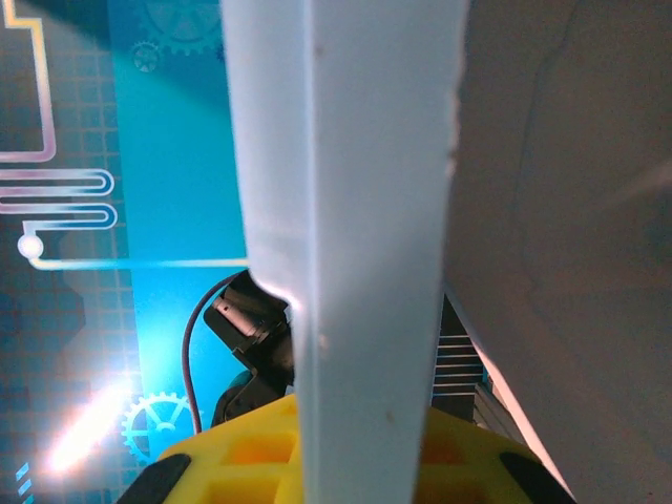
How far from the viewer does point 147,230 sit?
0.661 meters

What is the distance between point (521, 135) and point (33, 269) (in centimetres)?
73.3

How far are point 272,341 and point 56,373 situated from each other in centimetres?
51.2

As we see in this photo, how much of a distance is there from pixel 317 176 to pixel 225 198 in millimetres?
645

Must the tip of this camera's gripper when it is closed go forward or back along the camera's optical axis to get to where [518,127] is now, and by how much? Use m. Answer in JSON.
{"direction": "forward", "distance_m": 0.201}

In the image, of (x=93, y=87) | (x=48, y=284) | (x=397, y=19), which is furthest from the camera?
(x=48, y=284)

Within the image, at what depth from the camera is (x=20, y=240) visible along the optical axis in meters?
0.651

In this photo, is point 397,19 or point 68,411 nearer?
point 397,19

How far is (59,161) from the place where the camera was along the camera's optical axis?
2.086 feet

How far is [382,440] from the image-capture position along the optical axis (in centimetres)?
5.0

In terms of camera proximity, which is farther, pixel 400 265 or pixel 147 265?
pixel 147 265

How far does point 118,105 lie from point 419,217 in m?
0.717

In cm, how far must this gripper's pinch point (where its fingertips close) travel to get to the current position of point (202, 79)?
65.4

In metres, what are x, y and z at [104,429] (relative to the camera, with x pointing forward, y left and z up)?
(0.713, 0.408, -0.305)

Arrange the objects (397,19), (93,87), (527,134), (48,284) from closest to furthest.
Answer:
1. (397,19)
2. (527,134)
3. (93,87)
4. (48,284)

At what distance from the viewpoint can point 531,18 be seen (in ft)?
0.894

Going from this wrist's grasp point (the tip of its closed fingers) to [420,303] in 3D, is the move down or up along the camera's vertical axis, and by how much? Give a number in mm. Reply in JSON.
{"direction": "up", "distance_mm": 29}

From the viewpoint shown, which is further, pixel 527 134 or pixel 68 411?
pixel 68 411

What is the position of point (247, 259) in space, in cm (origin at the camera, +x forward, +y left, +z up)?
(67.7, 14.8, -0.6)

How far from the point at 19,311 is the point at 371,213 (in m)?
0.823

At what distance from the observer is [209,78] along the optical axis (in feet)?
2.071

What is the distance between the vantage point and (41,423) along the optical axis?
2.312 ft

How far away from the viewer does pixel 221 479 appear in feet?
0.188

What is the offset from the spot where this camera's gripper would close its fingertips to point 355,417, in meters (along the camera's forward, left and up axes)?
(-0.043, -0.001, 0.015)

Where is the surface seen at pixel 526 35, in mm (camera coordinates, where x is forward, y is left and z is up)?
(277, -129, 151)

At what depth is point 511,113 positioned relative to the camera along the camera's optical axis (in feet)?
0.957

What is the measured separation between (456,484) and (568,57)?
1.044ft
